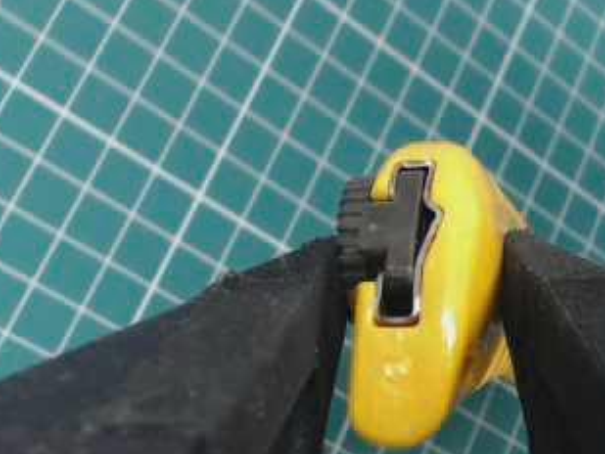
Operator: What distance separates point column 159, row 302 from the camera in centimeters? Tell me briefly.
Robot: Estimated at 25.4 cm.
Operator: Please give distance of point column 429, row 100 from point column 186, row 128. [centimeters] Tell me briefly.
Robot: approx 5.9 cm
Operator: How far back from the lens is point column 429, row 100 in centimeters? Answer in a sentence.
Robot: I'd say 28.5 cm.
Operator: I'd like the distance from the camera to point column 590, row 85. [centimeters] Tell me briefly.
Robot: 30.8 cm, roughly.
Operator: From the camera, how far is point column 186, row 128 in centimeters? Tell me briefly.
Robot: Around 25.8 cm.
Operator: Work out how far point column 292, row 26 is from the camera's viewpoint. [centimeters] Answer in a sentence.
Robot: It's about 26.9 cm away.
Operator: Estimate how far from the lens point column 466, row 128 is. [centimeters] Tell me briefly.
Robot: Depth: 29.0 cm.
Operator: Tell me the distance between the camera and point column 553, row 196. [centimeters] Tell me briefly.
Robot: About 30.2 cm.
